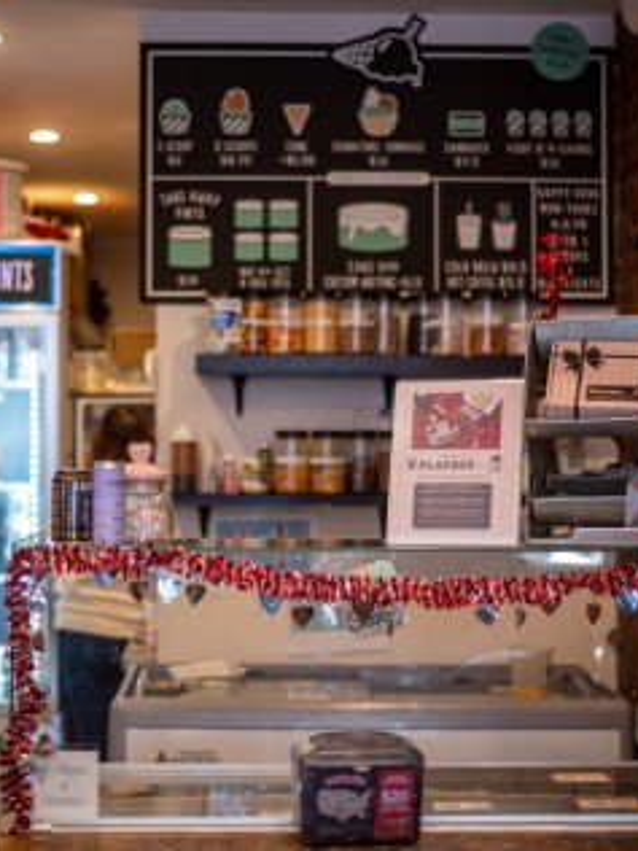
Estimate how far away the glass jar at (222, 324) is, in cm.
550.8
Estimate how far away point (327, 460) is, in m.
5.598
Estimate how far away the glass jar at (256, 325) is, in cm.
553.1
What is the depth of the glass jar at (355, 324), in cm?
556.2
